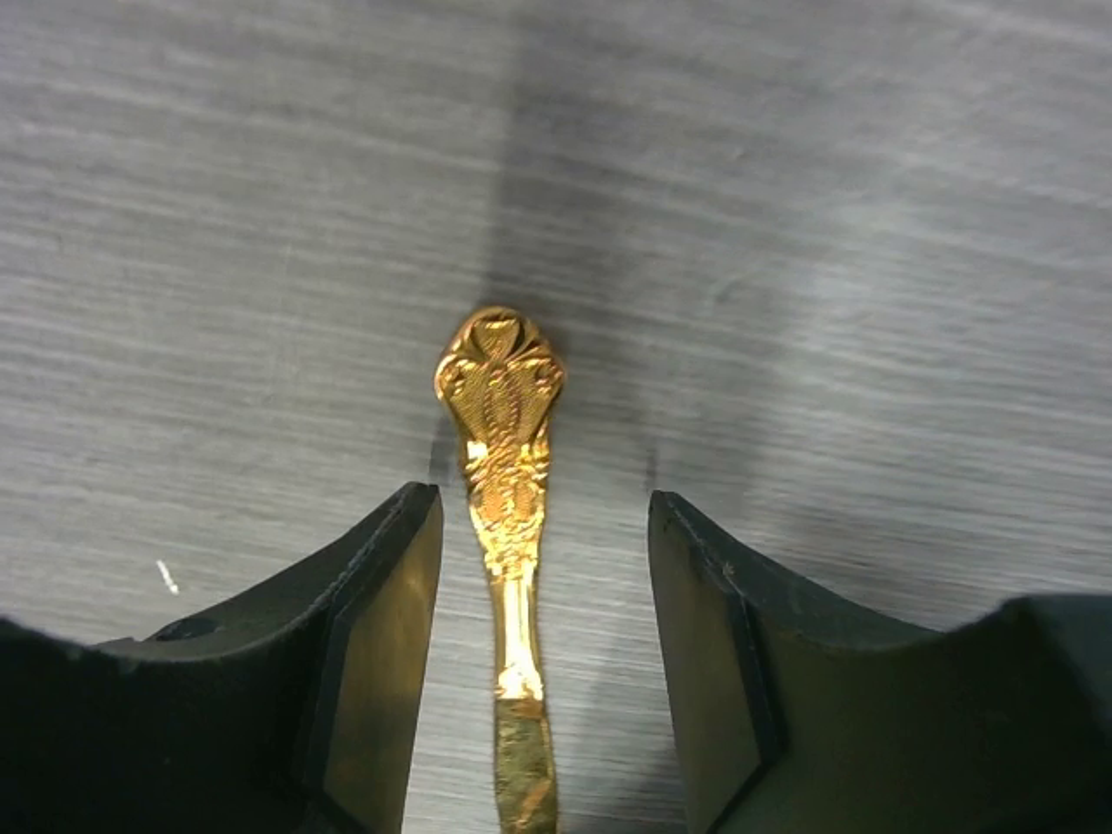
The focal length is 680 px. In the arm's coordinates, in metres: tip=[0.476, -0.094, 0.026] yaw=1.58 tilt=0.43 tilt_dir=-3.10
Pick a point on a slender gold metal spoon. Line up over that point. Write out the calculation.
Slender gold metal spoon: at (499, 374)
Where the gripper would land: (542, 492)
Offset right in the image ≈ -0.009 m
Offset up in the image ≈ 0.028 m
Image right, in the arm's axes = (cos(yaw), sin(yaw)) = (cos(1.58), sin(1.58)) = (-0.009, 1.000)
Image up, in the arm's axes = (-sin(yaw), cos(yaw)) = (-1.000, -0.009)
Move = offset right × image right + offset up × image up = -0.009 × (-0.009, 1.000) + 0.028 × (-1.000, -0.009) = (-0.028, -0.009) m
Goal = tip + move = (0.476, -0.094) + (-0.028, -0.009) = (0.448, -0.103) m
Distance to move = √((-0.028)² + (-0.009)²) = 0.029 m
Lined up before the move (within 0.02 m)? 0.029 ≥ 0.02, so no
